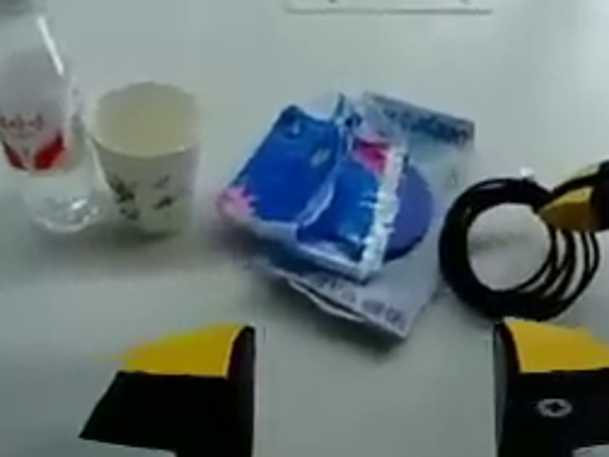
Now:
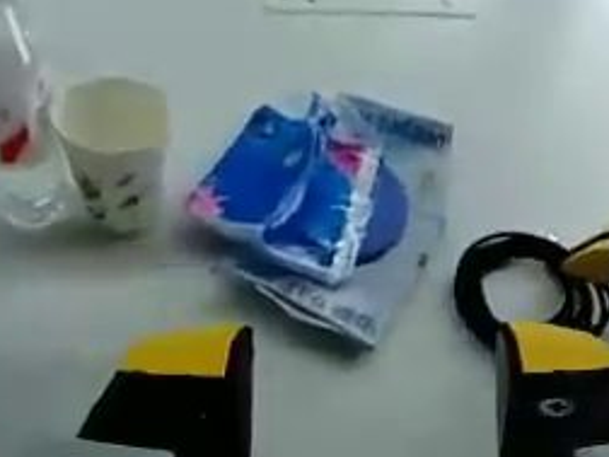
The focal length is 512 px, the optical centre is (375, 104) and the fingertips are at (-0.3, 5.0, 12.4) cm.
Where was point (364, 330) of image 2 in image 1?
[394, 323]
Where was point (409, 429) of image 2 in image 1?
[436, 418]
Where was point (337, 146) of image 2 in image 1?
[363, 145]
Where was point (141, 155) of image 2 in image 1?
[174, 158]
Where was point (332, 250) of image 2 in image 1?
[361, 246]
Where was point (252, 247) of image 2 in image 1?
[284, 245]
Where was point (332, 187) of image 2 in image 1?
[359, 184]
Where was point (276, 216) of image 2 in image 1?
[307, 214]
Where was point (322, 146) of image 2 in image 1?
[349, 145]
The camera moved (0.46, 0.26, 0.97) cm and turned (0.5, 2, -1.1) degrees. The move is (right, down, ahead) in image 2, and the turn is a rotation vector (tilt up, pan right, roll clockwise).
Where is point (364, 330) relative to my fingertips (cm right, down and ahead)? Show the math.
In image 1: (394, 323)
Lens distortion: too large to triangulate
Depth ~ 26.1 cm
Right of the camera ~ -0.6 cm
Down from the camera ~ 12.4 cm
From the fingertips = (right, down, depth) - fingertips = (-0.6, 12.4, 26.1) - (-0.3, 5.0, 12.4) = (-0.3, 7.4, 13.7) cm
Is that point where the fingertips would close? no
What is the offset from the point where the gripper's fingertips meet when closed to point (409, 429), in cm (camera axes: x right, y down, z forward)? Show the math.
In image 1: (436, 418)
Lens distortion: too large to triangulate
Depth ~ 23.3 cm
Right of the camera ~ 1.8 cm
Down from the camera ~ 17.3 cm
From the fingertips = (right, down, depth) - fingertips = (1.8, 17.3, 23.3) - (-0.3, 5.0, 12.4) = (2.1, 12.3, 10.9) cm
Is that point where the fingertips would close? no
